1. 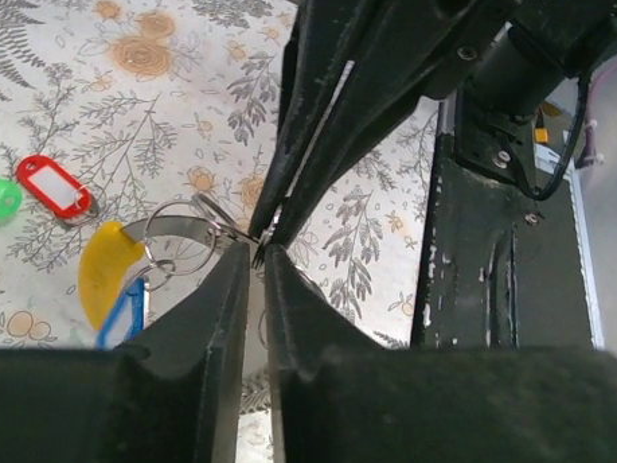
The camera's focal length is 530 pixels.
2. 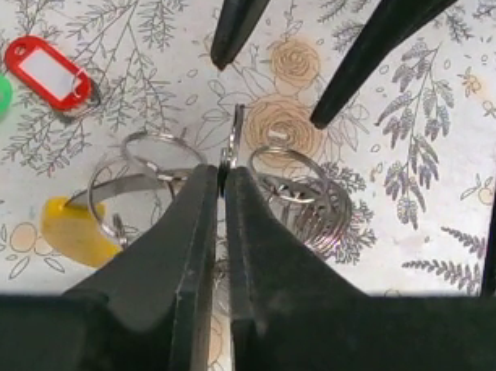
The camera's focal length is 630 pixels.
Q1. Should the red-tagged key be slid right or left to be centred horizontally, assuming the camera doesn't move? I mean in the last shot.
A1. right

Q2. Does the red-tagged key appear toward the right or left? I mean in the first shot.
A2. left

